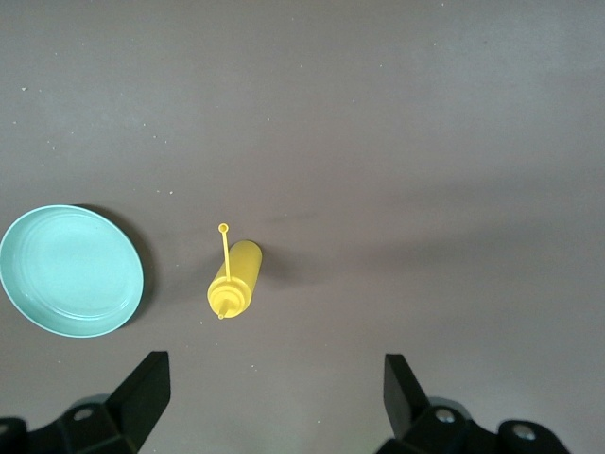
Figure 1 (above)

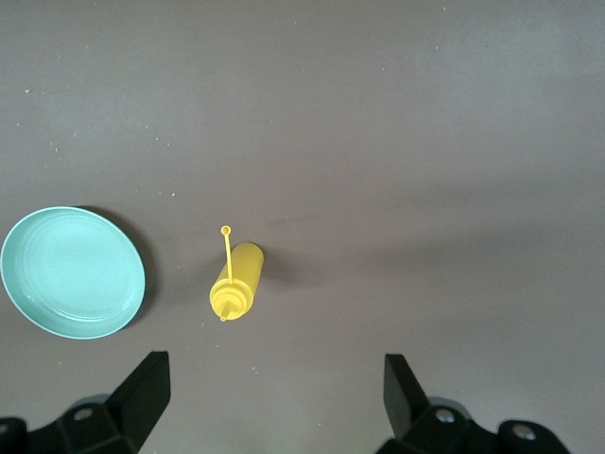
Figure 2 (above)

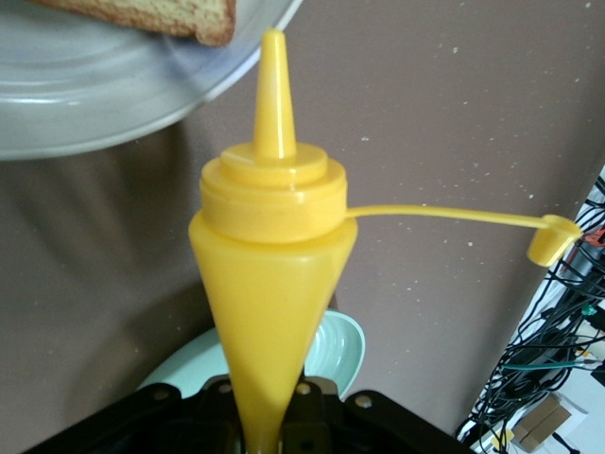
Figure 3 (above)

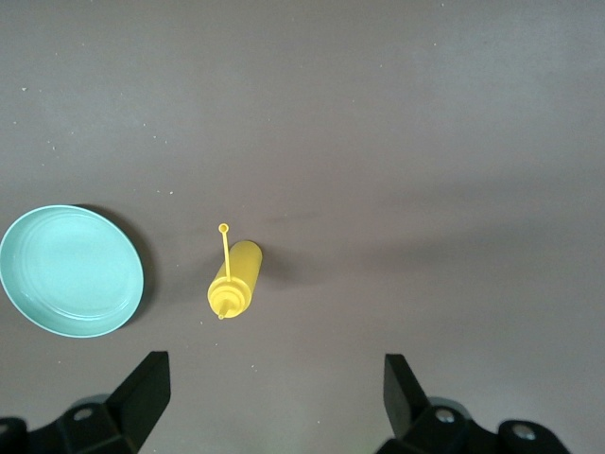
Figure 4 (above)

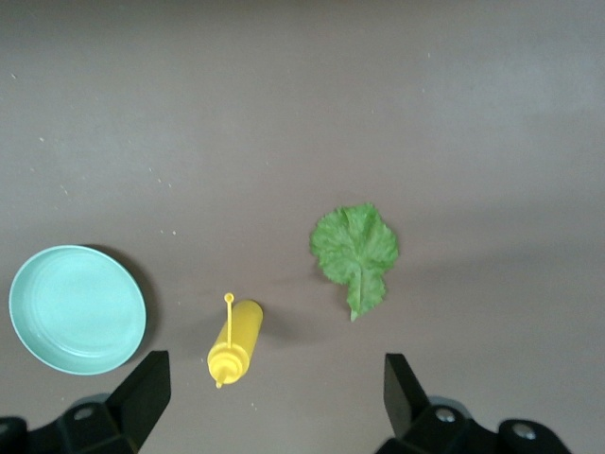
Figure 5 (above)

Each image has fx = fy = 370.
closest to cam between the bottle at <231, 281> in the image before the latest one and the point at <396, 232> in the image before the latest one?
the bottle at <231, 281> in the image before the latest one

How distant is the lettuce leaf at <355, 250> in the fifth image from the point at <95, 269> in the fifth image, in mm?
381 mm

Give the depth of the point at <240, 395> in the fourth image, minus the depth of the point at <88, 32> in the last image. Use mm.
107 mm

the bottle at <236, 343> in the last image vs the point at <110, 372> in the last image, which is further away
the point at <110, 372> in the last image

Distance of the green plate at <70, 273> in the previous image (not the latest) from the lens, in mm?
529 mm

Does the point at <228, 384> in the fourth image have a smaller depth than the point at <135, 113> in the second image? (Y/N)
N

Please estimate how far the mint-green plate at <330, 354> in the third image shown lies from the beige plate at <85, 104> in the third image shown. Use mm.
267 mm

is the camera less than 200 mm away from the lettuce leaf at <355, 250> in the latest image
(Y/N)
N

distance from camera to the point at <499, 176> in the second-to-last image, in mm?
508 mm

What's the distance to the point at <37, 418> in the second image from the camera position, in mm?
598 mm

